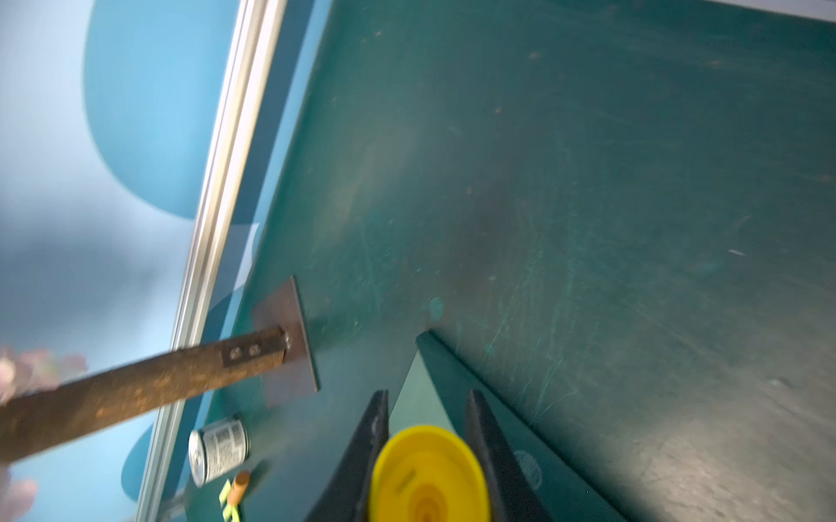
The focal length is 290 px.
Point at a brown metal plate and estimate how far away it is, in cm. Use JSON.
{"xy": [288, 383], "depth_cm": 40.6}
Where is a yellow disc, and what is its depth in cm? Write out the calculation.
Position in the image: (428, 479)
Opposite edges: (372, 473), (482, 473)
Size in the image = 482 - 372 = 110 px
Real size ~ 2.5 cm
Depth = focal length * real size / size in the image = 290 * 2.5 / 110 = 6.6 cm
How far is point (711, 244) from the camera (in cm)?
15.0
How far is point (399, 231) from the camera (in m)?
0.282
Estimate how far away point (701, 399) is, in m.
0.152
